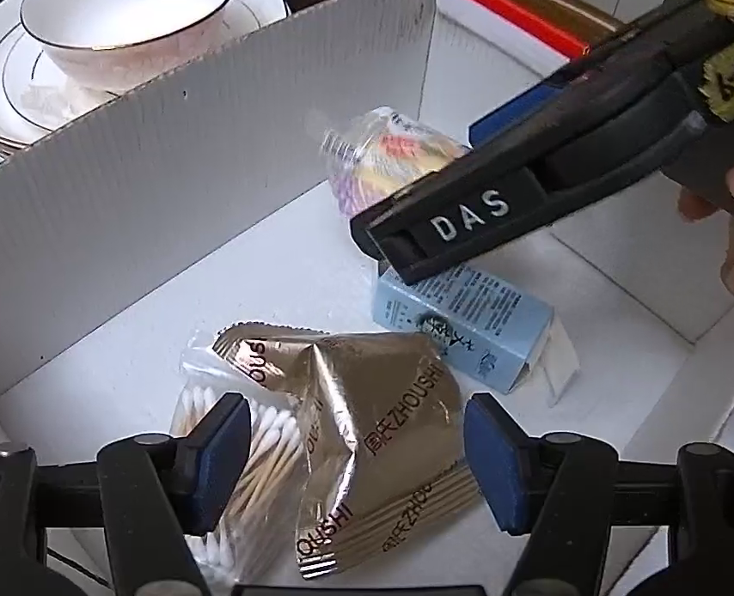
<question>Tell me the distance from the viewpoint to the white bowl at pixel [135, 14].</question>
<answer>Estimated at 32 cm.</answer>
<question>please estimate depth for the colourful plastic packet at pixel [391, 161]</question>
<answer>Roughly 28 cm.</answer>
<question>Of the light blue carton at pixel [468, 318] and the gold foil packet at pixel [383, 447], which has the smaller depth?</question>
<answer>The gold foil packet is closest.</answer>
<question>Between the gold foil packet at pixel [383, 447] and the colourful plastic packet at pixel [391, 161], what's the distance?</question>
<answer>I get 13 cm.</answer>
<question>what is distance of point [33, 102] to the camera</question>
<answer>31 cm from the camera.</answer>
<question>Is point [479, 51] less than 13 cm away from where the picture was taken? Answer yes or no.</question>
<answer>No.</answer>
